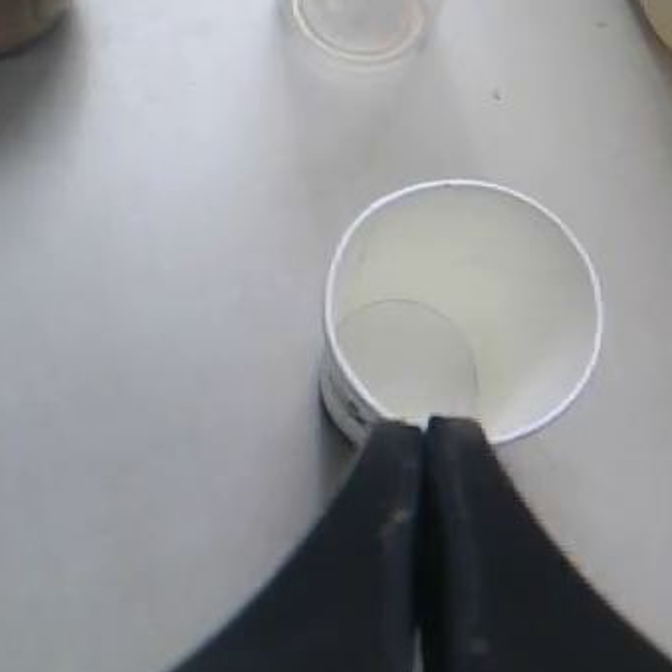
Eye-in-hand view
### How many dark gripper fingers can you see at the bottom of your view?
There are two dark gripper fingers.

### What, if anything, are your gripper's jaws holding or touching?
the rim of a white cup

### Which way should the end effector shift to line up with the spot near (462, 314), left or right?
Right.

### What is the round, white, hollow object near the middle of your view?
It is an empty white cup.

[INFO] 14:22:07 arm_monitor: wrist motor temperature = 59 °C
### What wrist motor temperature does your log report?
The log reports a wrist motor temperature of 59 °C.

### Say the depth of the spot near (462, 314). Roughly is fine.
About 33 centimetres.

